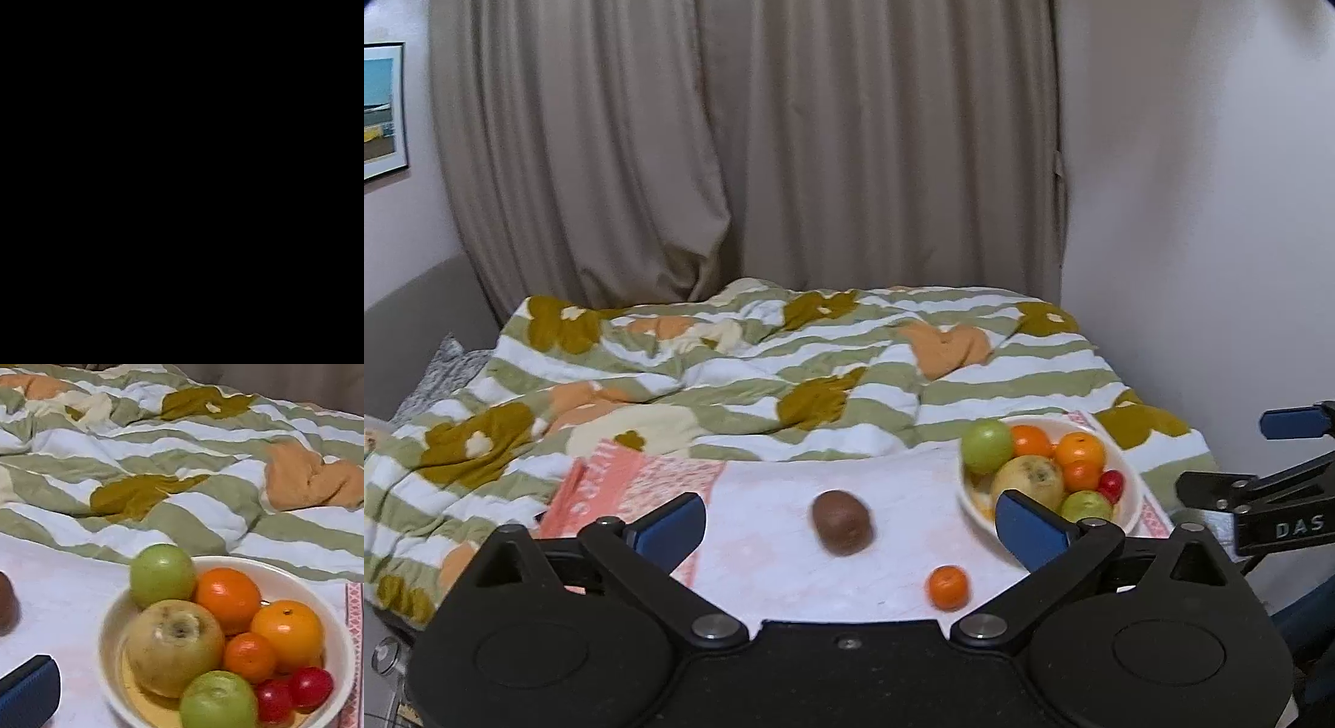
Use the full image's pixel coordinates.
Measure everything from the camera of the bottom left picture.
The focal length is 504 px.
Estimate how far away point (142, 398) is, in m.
1.22
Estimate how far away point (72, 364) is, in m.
1.49
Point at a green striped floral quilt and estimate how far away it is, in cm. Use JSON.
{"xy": [177, 465], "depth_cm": 99.7}
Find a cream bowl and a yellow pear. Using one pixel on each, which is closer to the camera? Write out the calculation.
Cream bowl: pixel (338, 666), depth: about 37.1 cm
Yellow pear: pixel (175, 646), depth: about 33.4 cm
Depths: 33.4 < 37.1
Closer to the camera: yellow pear
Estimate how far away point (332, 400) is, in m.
1.43
